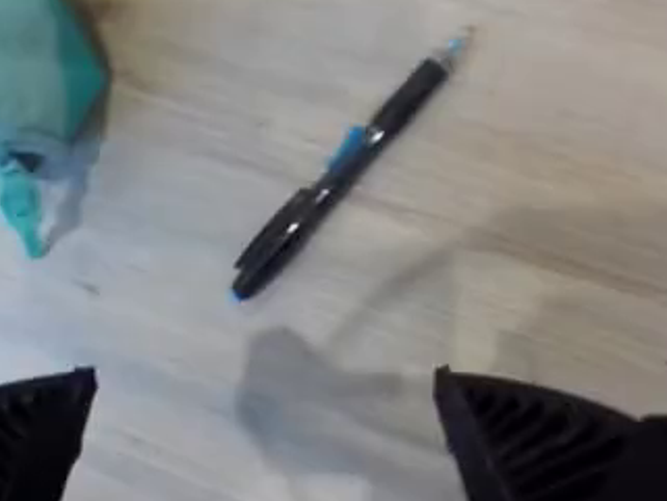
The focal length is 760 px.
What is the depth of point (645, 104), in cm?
29.3
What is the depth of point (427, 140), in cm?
31.5
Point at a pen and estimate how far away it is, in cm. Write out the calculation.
Pixel: (337, 175)
Opposite edges: (232, 295), (452, 40)
Apparent size = sqrt((452 - 232)^2 + (295 - 40)^2) = 337 px
Real size: about 13.9 cm
Depth = focal length * real size / apparent size = 760 * 13.9 / 337 = 31.3 cm
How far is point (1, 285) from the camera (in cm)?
37.4
